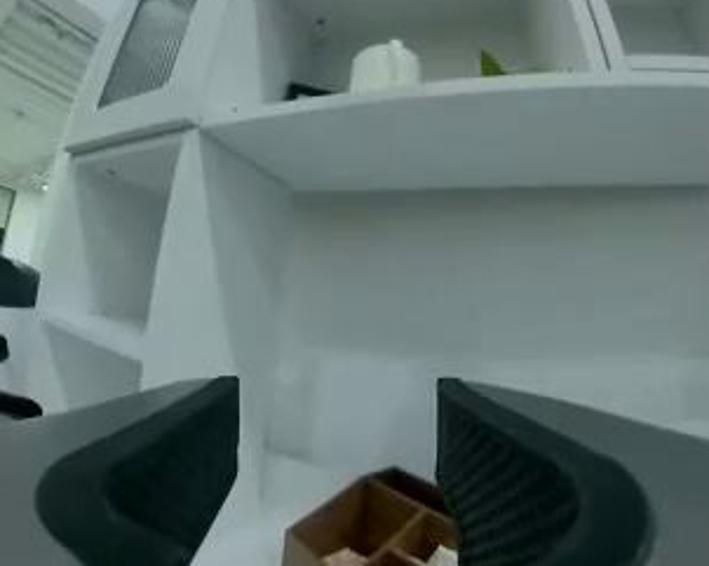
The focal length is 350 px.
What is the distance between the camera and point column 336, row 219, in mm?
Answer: 590
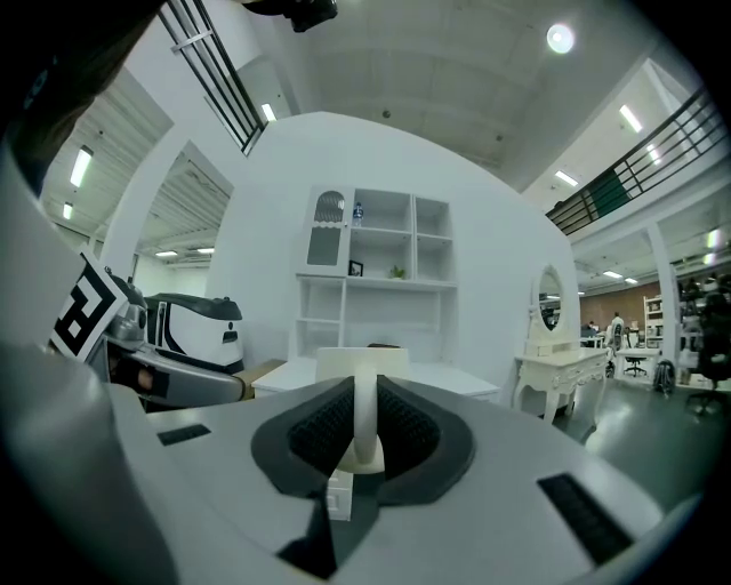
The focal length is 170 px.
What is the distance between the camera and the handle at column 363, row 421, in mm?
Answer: 98
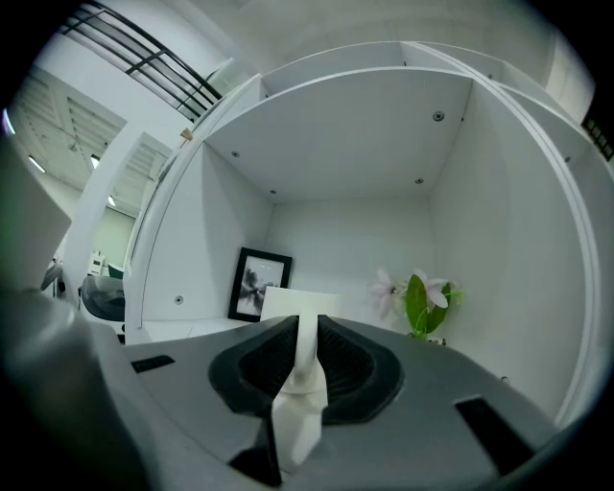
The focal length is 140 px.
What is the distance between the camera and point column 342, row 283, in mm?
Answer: 268
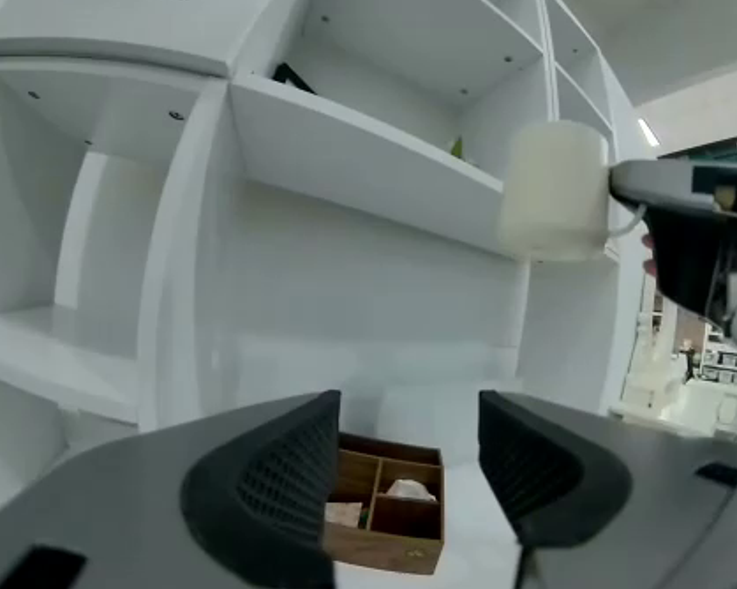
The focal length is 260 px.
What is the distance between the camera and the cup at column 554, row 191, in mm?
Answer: 140
